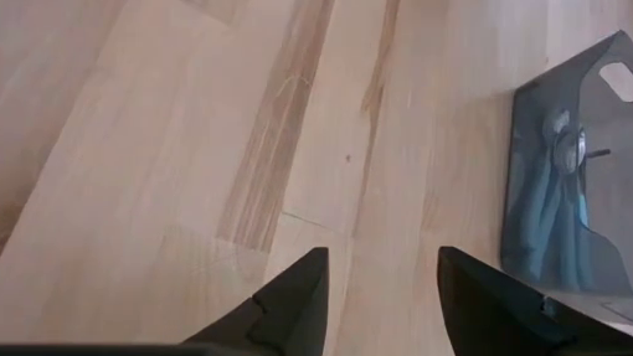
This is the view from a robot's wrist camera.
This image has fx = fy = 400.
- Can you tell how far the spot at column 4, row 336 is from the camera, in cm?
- Around 13.4 cm.
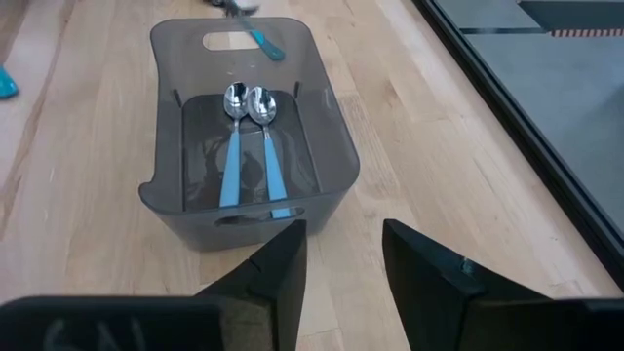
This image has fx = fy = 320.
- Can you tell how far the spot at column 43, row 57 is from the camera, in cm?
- Around 34.1 cm.
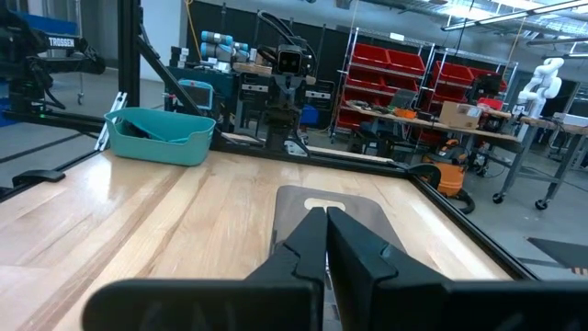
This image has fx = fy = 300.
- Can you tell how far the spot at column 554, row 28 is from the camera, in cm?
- Around 421.3 cm.
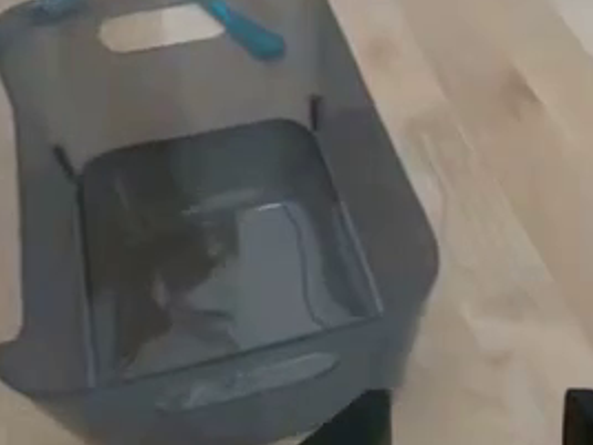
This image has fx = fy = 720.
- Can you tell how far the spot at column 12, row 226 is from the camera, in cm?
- Around 35.8 cm.
